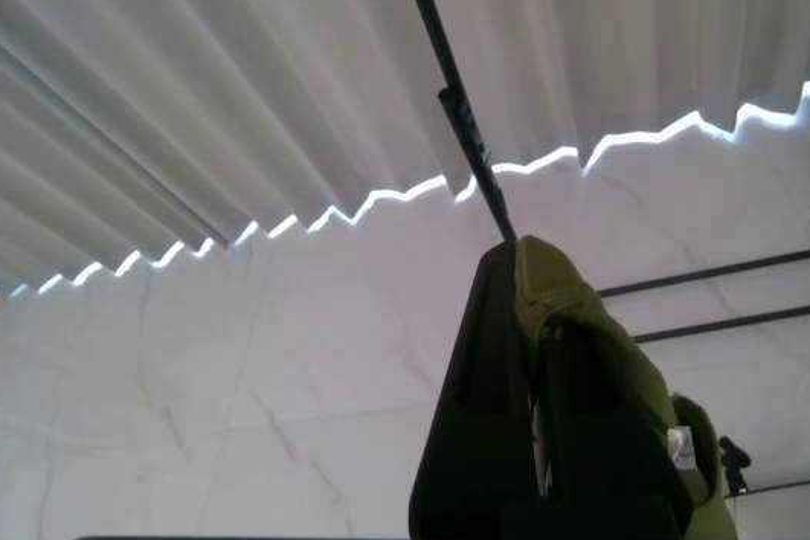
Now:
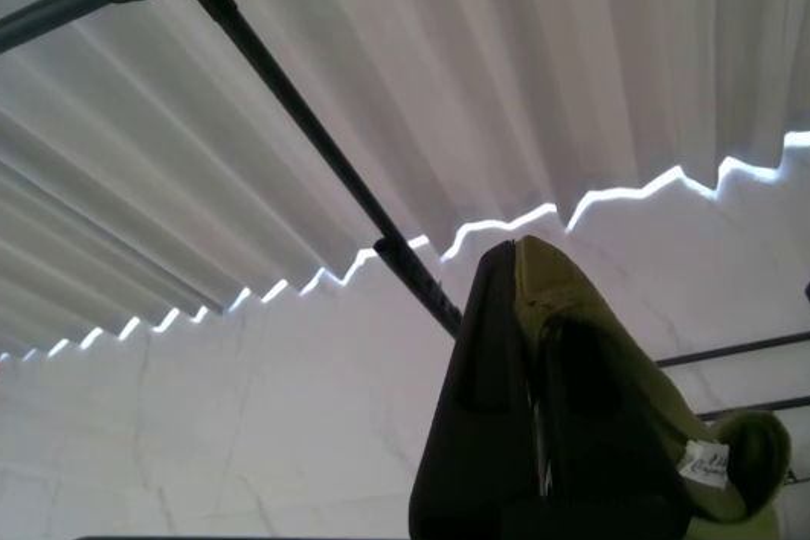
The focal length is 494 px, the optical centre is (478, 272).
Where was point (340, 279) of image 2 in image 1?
[350, 218]
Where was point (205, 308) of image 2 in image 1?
[211, 241]
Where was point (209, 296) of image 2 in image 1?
[216, 228]
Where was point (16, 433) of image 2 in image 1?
[4, 367]
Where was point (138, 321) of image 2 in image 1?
[138, 254]
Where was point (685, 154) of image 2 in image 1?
[706, 97]
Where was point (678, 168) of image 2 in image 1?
[695, 113]
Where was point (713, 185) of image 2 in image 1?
[730, 129]
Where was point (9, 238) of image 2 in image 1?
[13, 152]
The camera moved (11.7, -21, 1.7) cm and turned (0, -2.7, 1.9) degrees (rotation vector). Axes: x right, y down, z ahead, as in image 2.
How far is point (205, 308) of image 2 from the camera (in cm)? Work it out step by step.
In image 1: (211, 241)
Lens distortion: small
Without the rotation = (211, 241) rotated by (0, 2.7, -1.9) degrees = (240, 250)
Disparity in y = 250 - 308 = -58 px
Pixels from centre = 250 - 272 = -22 px
Depth = (focal length * move down - pixels from centre * move ahead) / disparity = (494 * (-21) - (-22) * 1.7) / (-58) = (-10374 - (-37.4)) / (-58) = -10336.6 / (-58) = 178.2 cm
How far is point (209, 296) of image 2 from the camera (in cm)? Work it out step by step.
In image 1: (216, 228)
Lens distortion: small
Without the rotation = (216, 228) rotated by (0, 2.7, -1.9) degrees = (244, 237)
Disparity in y = 237 - 296 = -59 px
Pixels from centre = 237 - 272 = -35 px
Depth = (focal length * move down - pixels from centre * move ahead) / disparity = (494 * (-21) - (-35) * 1.7) / (-59) = (-10374 - (-59.5)) / (-59) = -10314.5 / (-59) = 174.8 cm
